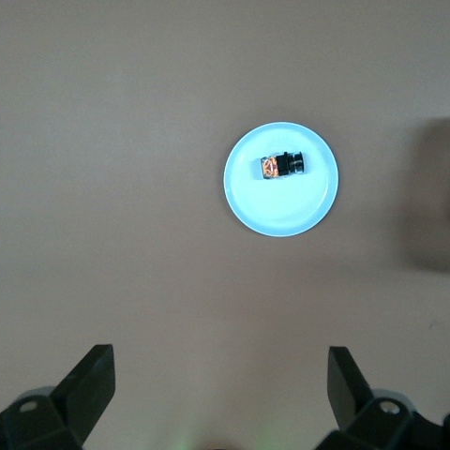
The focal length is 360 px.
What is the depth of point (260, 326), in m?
0.652
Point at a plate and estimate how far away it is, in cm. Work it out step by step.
Pixel: (281, 206)
Opposite edges: (281, 122), (281, 236)
Span in pixels = 236 - 122 = 114 px
Physical span ≈ 18.5 cm
Distance from the camera = focal length * physical span / span in pixels = 360 * 18.5 / 114 = 58.4 cm
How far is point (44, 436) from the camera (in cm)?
8.6
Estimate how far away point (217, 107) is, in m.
0.591
